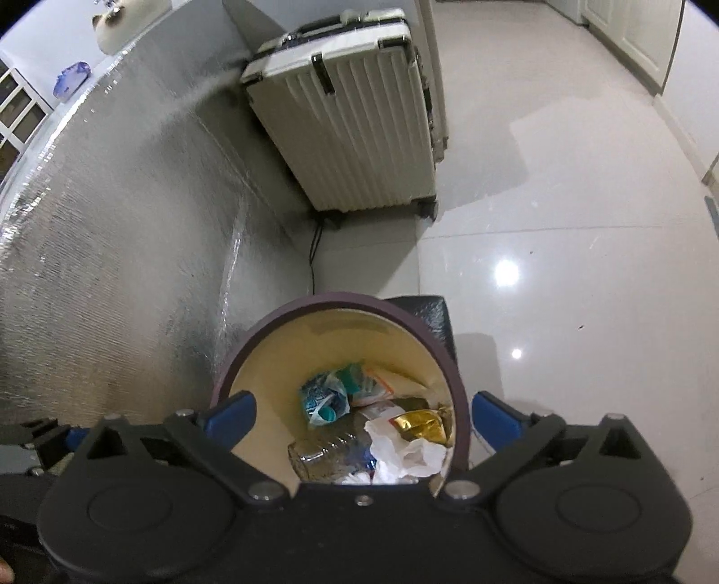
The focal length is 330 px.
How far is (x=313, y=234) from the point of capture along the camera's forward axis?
937 mm

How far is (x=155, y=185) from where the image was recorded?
361 mm

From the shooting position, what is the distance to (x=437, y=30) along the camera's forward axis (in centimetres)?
132.3

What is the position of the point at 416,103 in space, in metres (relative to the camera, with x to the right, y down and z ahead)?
(0.097, -0.411, 0.561)

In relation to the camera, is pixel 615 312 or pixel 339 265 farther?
pixel 339 265

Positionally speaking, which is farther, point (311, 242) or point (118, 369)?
point (311, 242)

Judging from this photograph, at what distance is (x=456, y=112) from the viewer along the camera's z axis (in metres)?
1.036

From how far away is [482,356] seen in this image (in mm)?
751

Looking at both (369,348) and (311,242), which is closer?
(369,348)

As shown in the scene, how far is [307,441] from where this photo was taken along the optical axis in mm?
398

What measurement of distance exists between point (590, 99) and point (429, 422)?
55.75 inches

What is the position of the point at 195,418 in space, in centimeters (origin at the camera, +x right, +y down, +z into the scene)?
(-5.3, 3.3, 9.1)

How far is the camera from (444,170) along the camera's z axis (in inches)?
37.63

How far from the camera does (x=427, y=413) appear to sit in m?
0.399

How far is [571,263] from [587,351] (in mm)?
238

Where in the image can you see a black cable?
(313, 252)

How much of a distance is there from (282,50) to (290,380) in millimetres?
633

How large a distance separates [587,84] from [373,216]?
1.184 m
